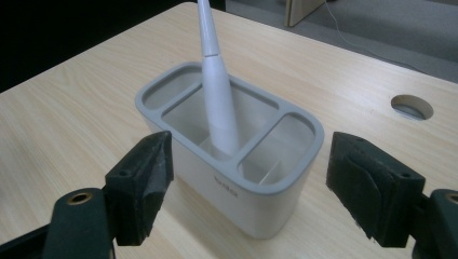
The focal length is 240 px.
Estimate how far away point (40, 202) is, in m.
0.265
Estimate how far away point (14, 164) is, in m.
0.301
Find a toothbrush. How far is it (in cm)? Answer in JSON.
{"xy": [215, 77], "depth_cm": 18.7}
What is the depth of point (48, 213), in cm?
25.6
